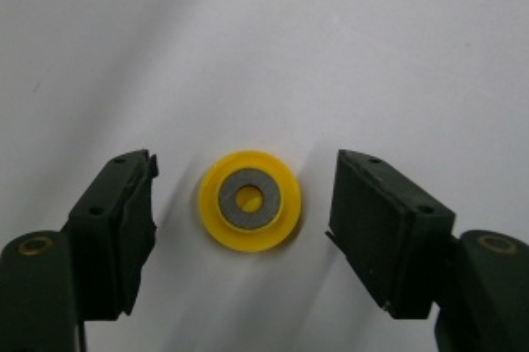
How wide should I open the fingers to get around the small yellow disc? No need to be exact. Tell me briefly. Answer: Close to 0.03 m.
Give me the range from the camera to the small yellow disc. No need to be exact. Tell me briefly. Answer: That's 0.11 m.
